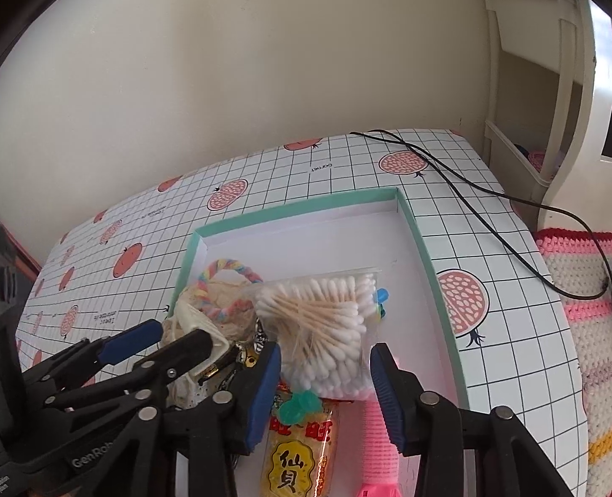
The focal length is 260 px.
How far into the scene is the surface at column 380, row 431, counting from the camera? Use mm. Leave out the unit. 116
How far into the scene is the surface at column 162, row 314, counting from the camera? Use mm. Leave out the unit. 255
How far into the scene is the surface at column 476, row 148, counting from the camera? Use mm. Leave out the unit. 424
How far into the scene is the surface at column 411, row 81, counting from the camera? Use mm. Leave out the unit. 364
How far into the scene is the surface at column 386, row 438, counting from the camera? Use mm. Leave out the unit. 112
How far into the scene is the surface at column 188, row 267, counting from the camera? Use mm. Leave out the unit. 255
